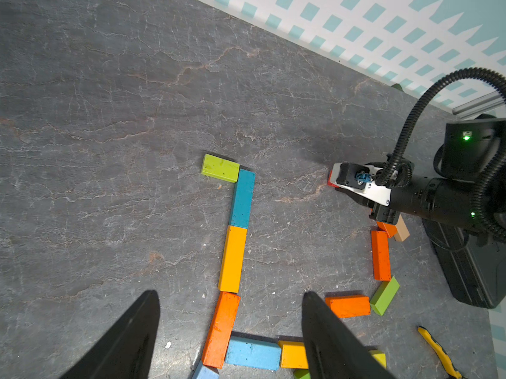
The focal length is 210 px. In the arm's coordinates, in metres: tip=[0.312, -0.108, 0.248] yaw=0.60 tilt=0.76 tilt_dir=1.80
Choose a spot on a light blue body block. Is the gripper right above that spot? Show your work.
Light blue body block: pixel (252, 353)
Where the gripper would land: (175, 257)
Error right in the image ≈ 0.114 m
Error up in the image ≈ -0.126 m
Image right, in the arm's axes = (cos(yaw), sin(yaw)) = (cos(0.60), sin(0.60)) = (0.825, 0.565)
Image up, in the arm's axes = (-sin(yaw), cos(yaw)) = (-0.565, 0.825)
Move = error right × image right + error up × image up = 0.114 × (0.825, 0.565) + (-0.126) × (-0.565, 0.825) = (0.165, -0.040) m
Target = tip + move = (0.312, -0.108) + (0.165, -0.040) = (0.477, -0.148) m
Length of the move = √(0.165² + (-0.040)²) = 0.170 m
Lined up (within 0.02 m)? 0.170 ≥ 0.02, so no
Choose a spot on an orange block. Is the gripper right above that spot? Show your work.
Orange block: pixel (227, 307)
Where the gripper would land: (175, 257)
Error right in the image ≈ 0.074 m
Error up in the image ≈ -0.065 m
Image right, in the arm's axes = (cos(yaw), sin(yaw)) = (cos(0.60), sin(0.60)) = (0.825, 0.565)
Image up, in the arm's axes = (-sin(yaw), cos(yaw)) = (-0.565, 0.825)
Move = error right × image right + error up × image up = 0.074 × (0.825, 0.565) + (-0.065) × (-0.565, 0.825) = (0.098, -0.012) m
Target = tip + move = (0.312, -0.108) + (0.098, -0.012) = (0.410, -0.120) m
Length of the move = √(0.098² + (-0.012)²) = 0.099 m
Lined up (within 0.02 m)? 0.099 ≥ 0.02, so no
